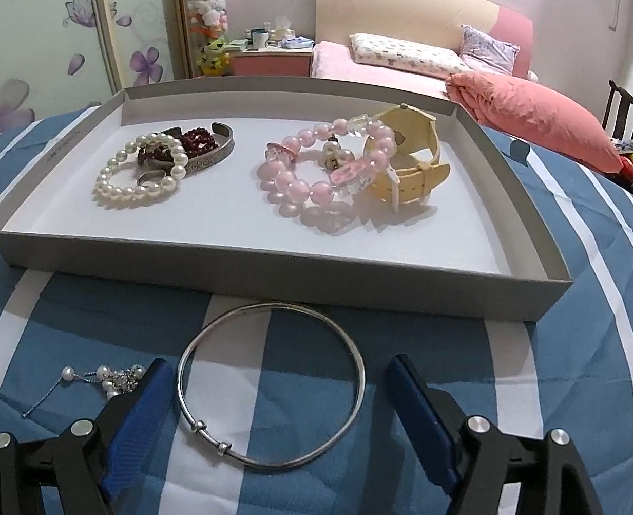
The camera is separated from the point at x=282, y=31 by 158.0 centimetres.
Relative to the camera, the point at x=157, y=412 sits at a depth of 8.8 centimetres.
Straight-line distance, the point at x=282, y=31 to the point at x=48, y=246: 201.6 centimetres.
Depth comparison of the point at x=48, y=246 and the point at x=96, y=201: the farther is the point at x=96, y=201.
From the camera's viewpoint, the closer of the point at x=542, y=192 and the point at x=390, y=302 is the point at x=390, y=302.
